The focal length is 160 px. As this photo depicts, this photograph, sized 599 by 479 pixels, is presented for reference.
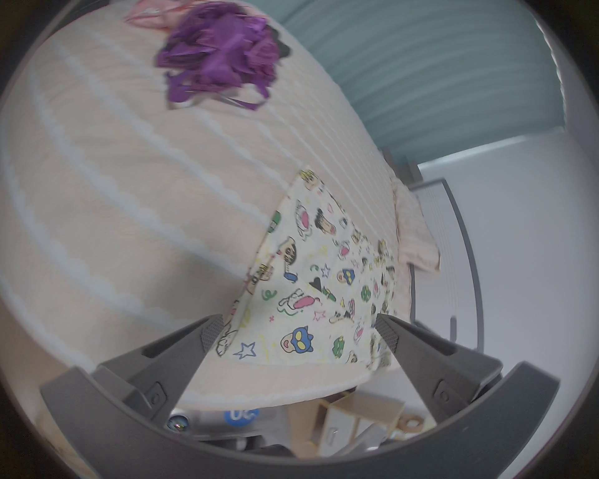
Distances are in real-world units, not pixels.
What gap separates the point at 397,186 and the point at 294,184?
1.037 metres

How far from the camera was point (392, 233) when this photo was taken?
75.2 centimetres

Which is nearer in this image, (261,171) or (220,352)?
(220,352)

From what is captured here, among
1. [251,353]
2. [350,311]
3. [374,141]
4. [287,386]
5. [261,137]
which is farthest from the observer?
[374,141]

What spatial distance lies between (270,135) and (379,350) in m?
0.575

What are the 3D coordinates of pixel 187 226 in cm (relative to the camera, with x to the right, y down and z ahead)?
(-11.5, -1.3, 14.7)

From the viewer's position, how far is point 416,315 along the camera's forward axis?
841 mm

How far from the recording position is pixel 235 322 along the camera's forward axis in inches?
5.77

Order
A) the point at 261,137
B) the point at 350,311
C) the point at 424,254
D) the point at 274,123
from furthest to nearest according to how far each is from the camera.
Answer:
the point at 424,254, the point at 350,311, the point at 274,123, the point at 261,137

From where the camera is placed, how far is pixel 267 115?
10.46 inches

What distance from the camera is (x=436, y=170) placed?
4.004 feet

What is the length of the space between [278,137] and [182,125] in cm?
17.2

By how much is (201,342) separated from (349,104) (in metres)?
1.302

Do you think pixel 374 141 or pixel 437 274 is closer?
pixel 437 274

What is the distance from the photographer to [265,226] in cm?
21.8

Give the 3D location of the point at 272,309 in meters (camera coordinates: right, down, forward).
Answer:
(-0.031, 0.085, 0.185)

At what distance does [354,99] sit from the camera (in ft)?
3.370

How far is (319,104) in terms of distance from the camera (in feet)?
1.514

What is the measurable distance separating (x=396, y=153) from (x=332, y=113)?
4.377 feet

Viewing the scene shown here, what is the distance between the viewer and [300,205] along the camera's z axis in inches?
10.84

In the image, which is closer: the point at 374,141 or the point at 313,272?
the point at 313,272

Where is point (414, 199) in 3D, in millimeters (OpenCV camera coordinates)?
(923, -319, 1101)

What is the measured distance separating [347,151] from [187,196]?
21.72 inches
